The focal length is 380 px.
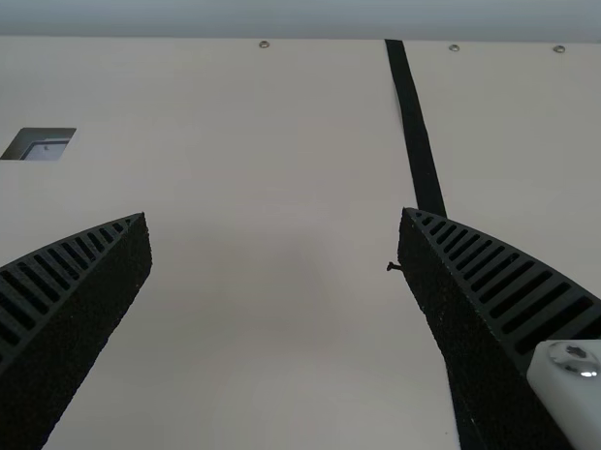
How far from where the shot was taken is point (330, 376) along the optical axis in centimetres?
25.5

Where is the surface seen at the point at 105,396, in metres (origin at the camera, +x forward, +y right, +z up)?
(0.246, -0.128, -0.113)

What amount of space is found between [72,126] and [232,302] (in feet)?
0.957

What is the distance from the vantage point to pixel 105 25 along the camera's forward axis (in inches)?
21.99

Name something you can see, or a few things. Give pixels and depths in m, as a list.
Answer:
- black strip [416, 137]: 0.397 m

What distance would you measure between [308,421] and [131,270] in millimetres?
179

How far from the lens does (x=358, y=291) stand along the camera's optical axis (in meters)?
0.292

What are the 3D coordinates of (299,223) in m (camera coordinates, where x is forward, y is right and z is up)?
(0.332, -0.001, 0.002)

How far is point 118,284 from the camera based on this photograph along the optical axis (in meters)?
0.102

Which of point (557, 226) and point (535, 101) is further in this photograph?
point (535, 101)

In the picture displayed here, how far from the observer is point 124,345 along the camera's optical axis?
26.7cm

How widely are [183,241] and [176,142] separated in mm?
130

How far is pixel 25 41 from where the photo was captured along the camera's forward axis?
1.726 ft

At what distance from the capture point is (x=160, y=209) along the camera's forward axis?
0.342 metres

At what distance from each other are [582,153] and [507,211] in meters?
0.128

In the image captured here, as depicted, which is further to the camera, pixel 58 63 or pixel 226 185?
pixel 58 63

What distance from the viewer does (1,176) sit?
369 mm

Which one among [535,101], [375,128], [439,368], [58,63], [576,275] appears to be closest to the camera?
[439,368]
